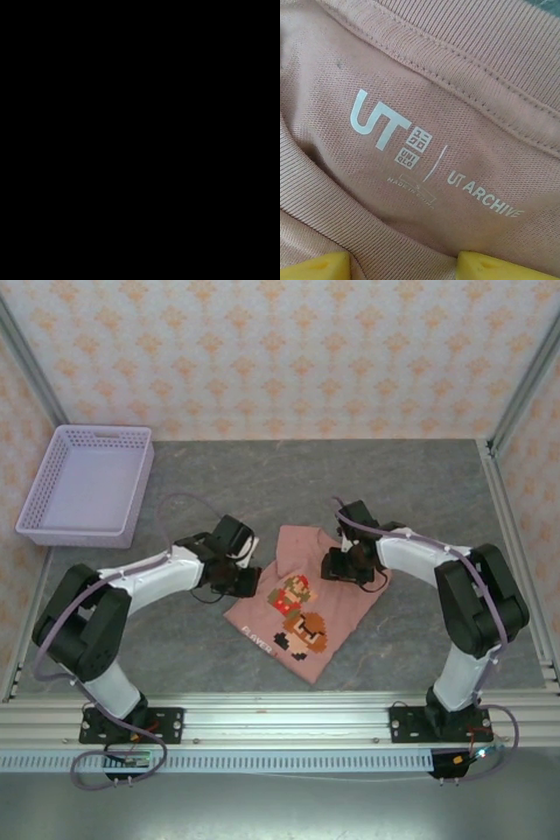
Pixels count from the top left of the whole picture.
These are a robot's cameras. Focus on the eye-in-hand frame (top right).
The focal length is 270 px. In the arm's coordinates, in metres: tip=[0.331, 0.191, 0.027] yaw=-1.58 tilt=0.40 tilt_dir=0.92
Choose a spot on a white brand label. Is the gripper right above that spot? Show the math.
White brand label: at (388, 126)
Spot straight below the gripper: (404, 263)
Error right in the image: about -0.004 m
Error up in the image: about 0.048 m
Image right, in the arm's axes = (cos(yaw), sin(yaw)) = (cos(-1.58), sin(-1.58)) = (-0.009, -1.000)
Image up, in the arm's axes = (-sin(yaw), cos(yaw)) = (1.000, -0.009)
Move = error right * image right + error up * image up = -0.004 * (-0.009, -1.000) + 0.048 * (1.000, -0.009) = (0.048, 0.004) m
Goal = tip + move = (0.331, 0.191) + (0.048, 0.004) = (0.379, 0.195) m
Length of the move = sqrt(0.048^2 + 0.004^2) = 0.048 m
Lined up (within 0.02 m)? 0.048 >= 0.02, so no
